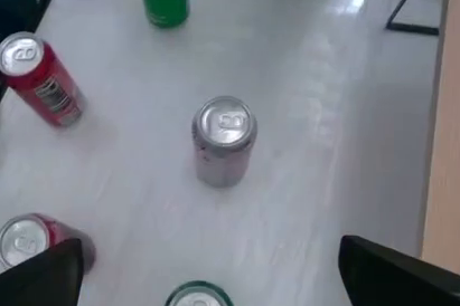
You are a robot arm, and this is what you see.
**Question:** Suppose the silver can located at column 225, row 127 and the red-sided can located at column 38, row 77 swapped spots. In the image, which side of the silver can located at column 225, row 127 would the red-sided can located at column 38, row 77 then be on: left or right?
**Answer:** Right.

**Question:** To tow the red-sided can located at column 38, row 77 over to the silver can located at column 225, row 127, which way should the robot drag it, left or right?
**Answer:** Right.

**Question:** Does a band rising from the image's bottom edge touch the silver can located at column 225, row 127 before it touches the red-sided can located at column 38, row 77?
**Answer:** Yes.

